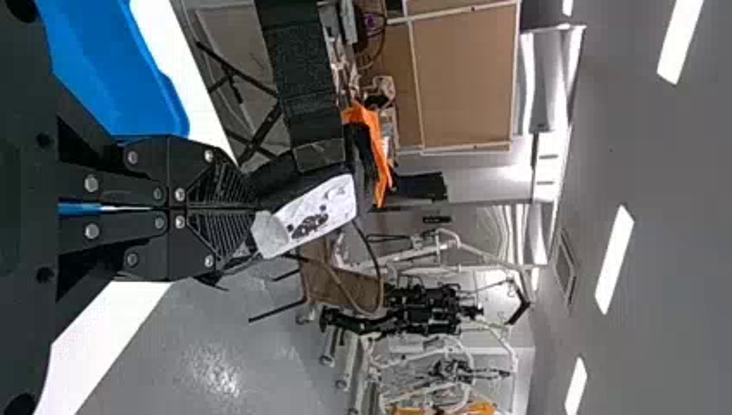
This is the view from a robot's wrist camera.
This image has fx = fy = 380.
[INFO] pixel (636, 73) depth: 3.11 m.
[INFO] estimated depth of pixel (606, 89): 3.62 m.
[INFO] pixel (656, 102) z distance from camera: 2.88 m.
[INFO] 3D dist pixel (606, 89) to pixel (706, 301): 2.11 m.
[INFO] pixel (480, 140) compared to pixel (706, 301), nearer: Pixel (706, 301).
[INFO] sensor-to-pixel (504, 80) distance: 3.44 m.
